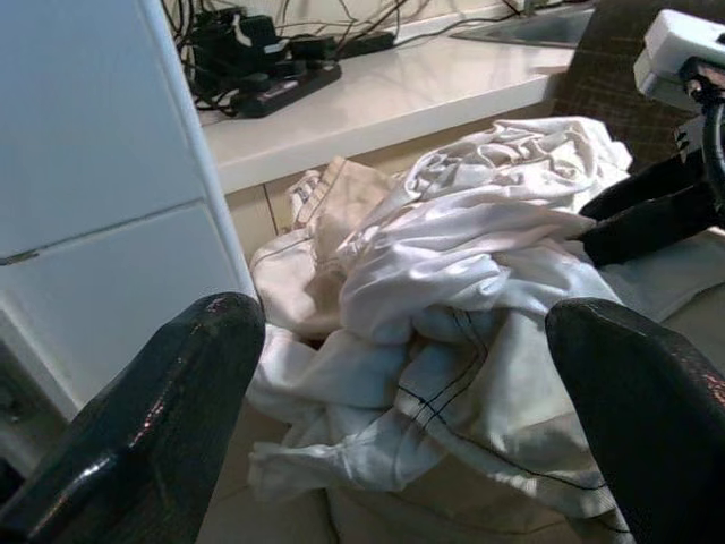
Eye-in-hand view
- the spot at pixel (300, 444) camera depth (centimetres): 26.0
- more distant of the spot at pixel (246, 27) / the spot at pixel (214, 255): spot at pixel (246, 27)
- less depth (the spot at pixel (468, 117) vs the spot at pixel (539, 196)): spot at pixel (539, 196)
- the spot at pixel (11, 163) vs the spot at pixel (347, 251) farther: spot at pixel (347, 251)
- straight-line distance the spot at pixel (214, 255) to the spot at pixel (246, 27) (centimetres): 60.8
